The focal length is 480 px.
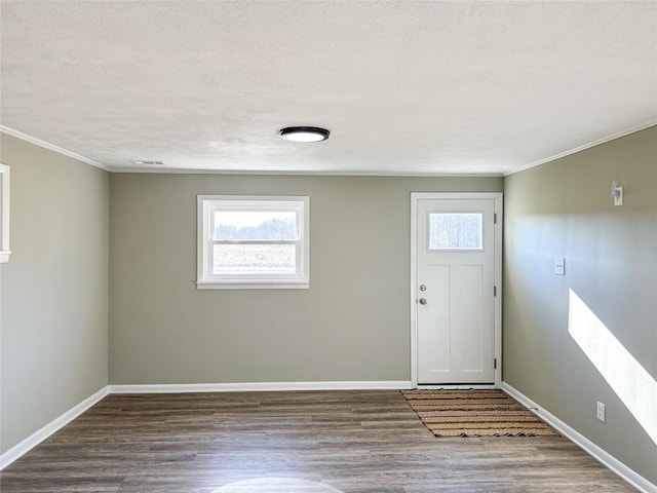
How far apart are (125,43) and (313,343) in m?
3.74

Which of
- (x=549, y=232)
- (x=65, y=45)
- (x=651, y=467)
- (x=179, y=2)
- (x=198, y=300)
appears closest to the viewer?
(x=179, y=2)

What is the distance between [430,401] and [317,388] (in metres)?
1.16

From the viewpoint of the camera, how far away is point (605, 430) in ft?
10.8

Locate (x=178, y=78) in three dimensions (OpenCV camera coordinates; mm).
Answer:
(-662, -739, 2092)

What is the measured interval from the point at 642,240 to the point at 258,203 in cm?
337

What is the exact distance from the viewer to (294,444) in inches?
142

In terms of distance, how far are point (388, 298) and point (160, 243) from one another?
7.97ft

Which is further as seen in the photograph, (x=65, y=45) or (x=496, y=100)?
(x=496, y=100)

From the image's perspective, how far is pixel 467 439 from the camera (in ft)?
12.2

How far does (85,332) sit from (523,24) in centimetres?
426

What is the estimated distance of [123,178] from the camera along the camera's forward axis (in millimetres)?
4820

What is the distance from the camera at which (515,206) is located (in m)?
4.77

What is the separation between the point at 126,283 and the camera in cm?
484

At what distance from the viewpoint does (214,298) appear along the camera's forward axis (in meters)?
4.91

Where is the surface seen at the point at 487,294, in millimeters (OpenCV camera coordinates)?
(1691, 509, 5066)

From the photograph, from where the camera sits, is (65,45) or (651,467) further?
(651,467)

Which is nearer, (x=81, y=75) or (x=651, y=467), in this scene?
(x=81, y=75)

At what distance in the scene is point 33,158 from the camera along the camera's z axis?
3.44 meters

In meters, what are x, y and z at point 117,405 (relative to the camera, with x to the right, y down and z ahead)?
(-1.99, 1.50, 4.48)

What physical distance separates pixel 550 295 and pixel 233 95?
314 centimetres

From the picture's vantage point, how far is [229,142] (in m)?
3.43

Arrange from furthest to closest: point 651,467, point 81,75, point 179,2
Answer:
1. point 651,467
2. point 81,75
3. point 179,2
